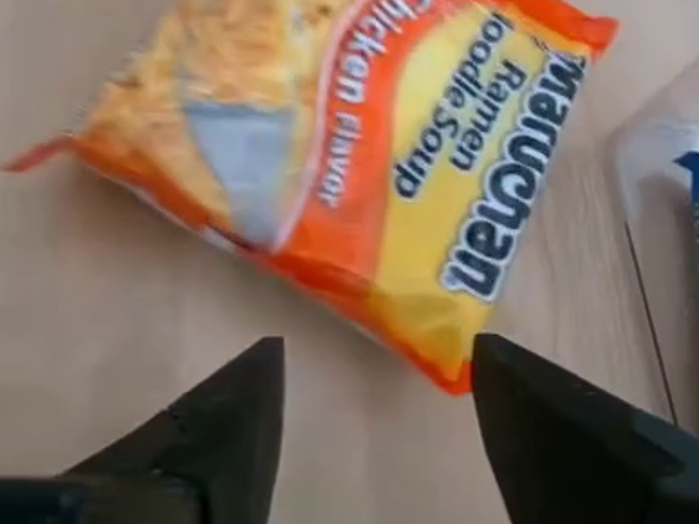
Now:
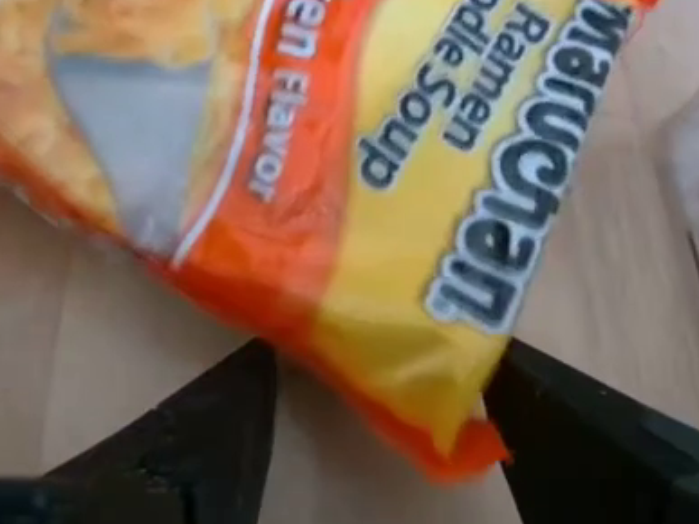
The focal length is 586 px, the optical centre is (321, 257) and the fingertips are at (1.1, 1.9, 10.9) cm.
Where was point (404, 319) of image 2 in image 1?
[426, 290]
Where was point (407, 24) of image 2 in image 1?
[426, 76]
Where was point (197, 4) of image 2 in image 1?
[278, 61]
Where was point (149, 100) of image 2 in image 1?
[249, 134]
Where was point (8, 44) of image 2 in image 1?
[151, 92]
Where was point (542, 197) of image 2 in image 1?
[518, 206]
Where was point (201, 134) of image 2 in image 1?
[286, 159]
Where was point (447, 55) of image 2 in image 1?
[453, 99]
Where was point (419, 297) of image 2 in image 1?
[436, 275]
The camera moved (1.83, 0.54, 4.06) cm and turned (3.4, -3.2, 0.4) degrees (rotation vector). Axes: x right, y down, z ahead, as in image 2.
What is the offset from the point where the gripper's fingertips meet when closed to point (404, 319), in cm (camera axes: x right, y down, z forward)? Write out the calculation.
Match in image 1: (426, 290)
Lens distortion: small
Without the rotation = (426, 290) rotated by (-3.4, 3.2, -0.4) degrees = (461, 325)
Disparity in x = 461 - 404 = 57 px
Pixels from centre = 461 - 321 = 140 px
Depth = (focal length * move right - pixels from centre * move ahead) / disparity = (586 * 1.83 - 140 * 4.06) / 57 = (1072.38 - 568.4) / 57 = 503.98 / 57 = 8.8 cm
Right of the camera = (x - centre x) * depth / focal length = (404 - 321) * 8.8 / 586 = 1.2 cm
Down from the camera = (y - centre y) * depth / focal length = (319 - 257) * 8.8 / 586 = 0.9 cm
Offset = (right, down, depth) - fingertips = (1.2, 0.9, 8.8) - (1.1, 1.9, 10.9) = (0.1, -1.0, -2.1) cm
Between the fingers? maybe
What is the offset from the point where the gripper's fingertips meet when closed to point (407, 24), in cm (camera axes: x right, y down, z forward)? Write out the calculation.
Match in image 1: (426, 76)
Lens distortion: small
Without the rotation = (426, 76) rotated by (-3.4, 3.2, -0.4) degrees = (457, 111)
Disparity in y = 111 - 24 = 87 px
Pixels from centre = 111 - 257 = -146 px
Depth = (focal length * move down - pixels from centre * move ahead) / disparity = (586 * 0.54 - (-146) * 4.06) / 87 = (316.44 - (-592.76)) / 87 = 909.2 / 87 = 10.5 cm
Right of the camera = (x - centre x) * depth / focal length = (407 - 321) * 10.5 / 586 = 1.5 cm
Down from the camera = (y - centre y) * depth / focal length = (24 - 257) * 10.5 / 586 = -4.2 cm
Offset = (right, down, depth) - fingertips = (1.5, -4.2, 10.5) - (1.1, 1.9, 10.9) = (0.4, -6.1, -0.4) cm
Between the fingers? no
